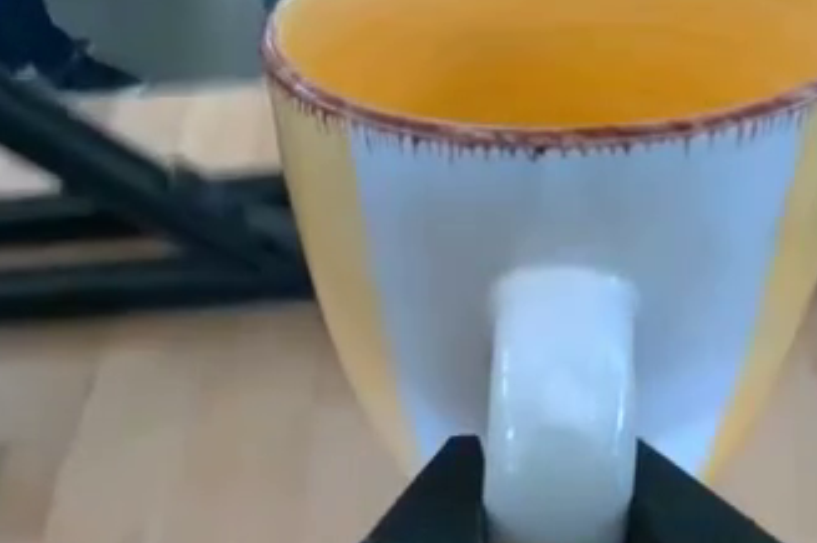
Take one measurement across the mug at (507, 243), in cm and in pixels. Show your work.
True size ≈ 7.3 cm
Edges: (287, 175), (794, 333)
Size in pixels = √((794 - 287)² + (333 - 175)²) = 531 px
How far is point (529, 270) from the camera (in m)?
0.094
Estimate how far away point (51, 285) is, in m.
0.345
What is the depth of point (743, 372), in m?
0.111
